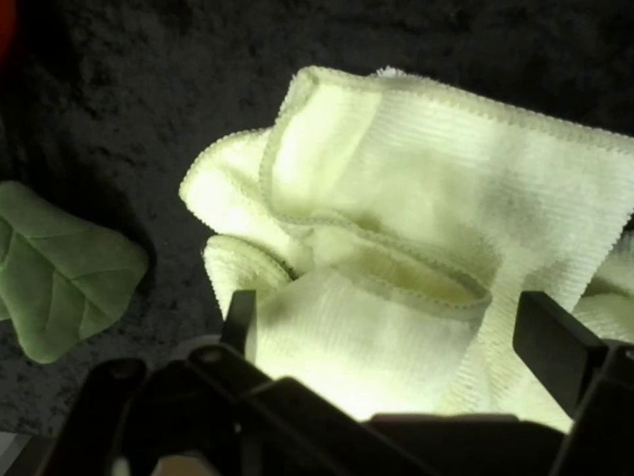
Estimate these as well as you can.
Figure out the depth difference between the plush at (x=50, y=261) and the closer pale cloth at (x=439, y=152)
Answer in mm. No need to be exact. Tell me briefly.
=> The plush at (x=50, y=261) is farther by 29 millimeters.
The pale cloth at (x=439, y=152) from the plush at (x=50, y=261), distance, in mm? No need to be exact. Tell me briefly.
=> About 155 millimeters apart.
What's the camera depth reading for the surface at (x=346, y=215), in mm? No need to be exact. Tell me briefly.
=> Around 180 millimeters.
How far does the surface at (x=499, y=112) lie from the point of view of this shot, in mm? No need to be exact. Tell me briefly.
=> About 154 millimeters from the camera.
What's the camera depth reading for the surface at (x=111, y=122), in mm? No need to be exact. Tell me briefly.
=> It's roughly 203 millimeters from the lens.
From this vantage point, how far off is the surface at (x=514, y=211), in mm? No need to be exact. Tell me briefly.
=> About 160 millimeters.
